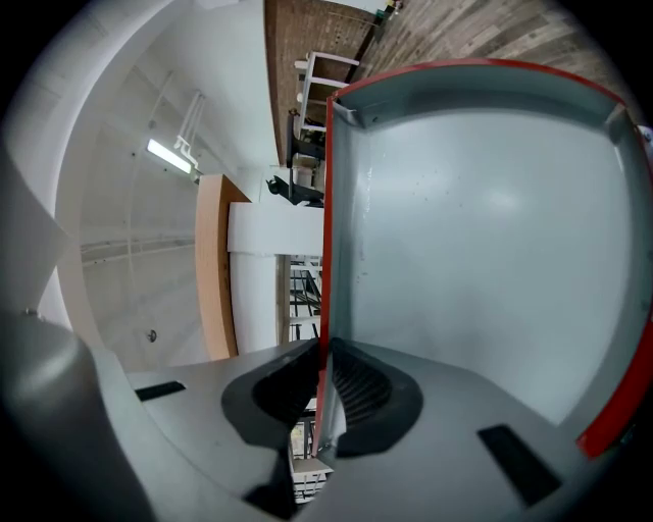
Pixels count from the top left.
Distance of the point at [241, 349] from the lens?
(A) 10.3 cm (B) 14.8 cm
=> B
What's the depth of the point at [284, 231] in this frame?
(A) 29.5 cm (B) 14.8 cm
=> B
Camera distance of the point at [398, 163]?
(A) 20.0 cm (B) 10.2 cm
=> B
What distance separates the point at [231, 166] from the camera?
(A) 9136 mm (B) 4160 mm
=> B
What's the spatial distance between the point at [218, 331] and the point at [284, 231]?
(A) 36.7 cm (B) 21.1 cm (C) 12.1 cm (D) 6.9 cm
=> C
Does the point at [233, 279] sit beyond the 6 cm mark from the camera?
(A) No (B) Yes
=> B
